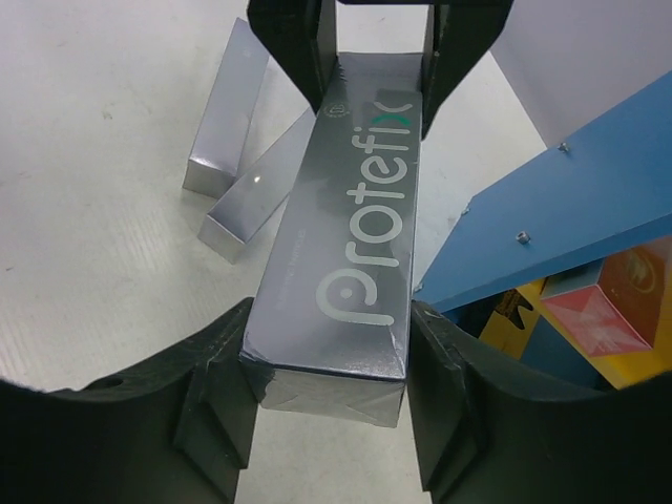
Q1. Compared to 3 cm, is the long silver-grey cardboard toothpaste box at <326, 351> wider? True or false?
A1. True.

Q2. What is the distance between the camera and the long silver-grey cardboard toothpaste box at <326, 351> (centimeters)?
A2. 10.3 cm.

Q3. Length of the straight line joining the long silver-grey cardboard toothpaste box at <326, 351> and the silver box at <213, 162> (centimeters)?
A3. 25.2 cm.

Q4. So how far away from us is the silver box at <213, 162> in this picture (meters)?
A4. 0.319 m.

